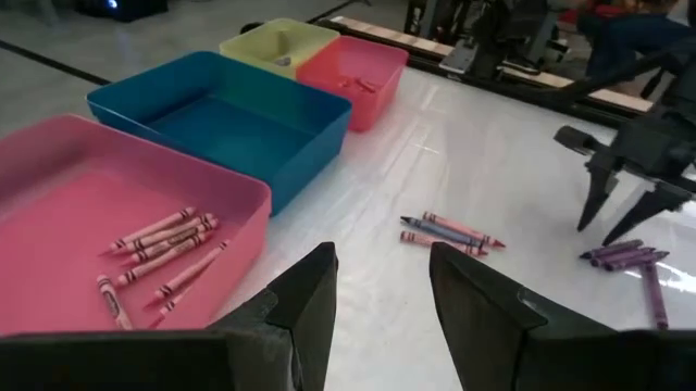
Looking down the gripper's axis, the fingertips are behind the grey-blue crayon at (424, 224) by 26.3 centimeters.
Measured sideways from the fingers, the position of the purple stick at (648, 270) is 31.6 centimeters to the right.
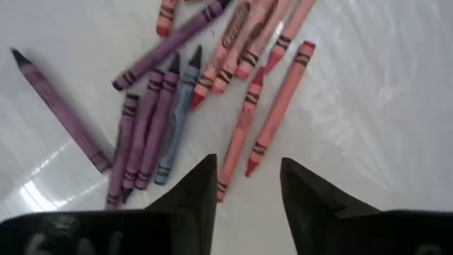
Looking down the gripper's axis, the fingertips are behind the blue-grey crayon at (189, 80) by 4.4 centimeters.
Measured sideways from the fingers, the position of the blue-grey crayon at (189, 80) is 3.4 centimeters to the left.
